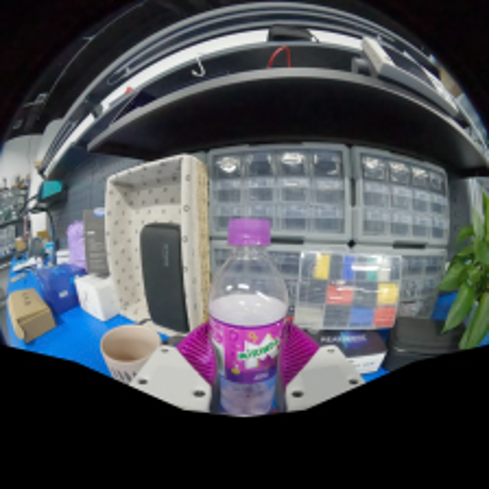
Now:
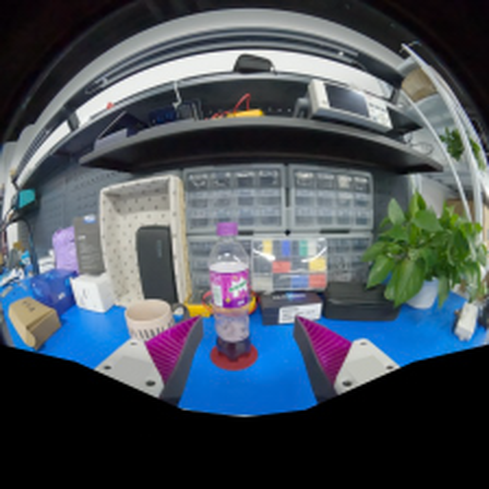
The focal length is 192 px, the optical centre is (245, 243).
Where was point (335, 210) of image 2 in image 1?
[411, 216]
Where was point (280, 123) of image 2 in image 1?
[336, 77]
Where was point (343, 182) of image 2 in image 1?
[419, 177]
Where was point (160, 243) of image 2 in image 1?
[167, 248]
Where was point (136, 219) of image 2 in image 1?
[149, 214]
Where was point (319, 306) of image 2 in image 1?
[382, 357]
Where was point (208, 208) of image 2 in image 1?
[241, 203]
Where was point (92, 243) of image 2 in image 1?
[101, 240]
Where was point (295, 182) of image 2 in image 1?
[363, 171]
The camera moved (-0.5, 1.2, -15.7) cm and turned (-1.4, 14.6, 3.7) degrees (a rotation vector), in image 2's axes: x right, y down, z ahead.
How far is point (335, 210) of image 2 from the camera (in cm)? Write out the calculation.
Same point in image 1: (411, 216)
Lens distortion: too large to triangulate
Depth ≈ 49.2 cm
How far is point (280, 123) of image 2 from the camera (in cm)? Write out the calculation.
Same point in image 1: (336, 77)
Lens distortion: too large to triangulate
Depth ≈ 32.6 cm
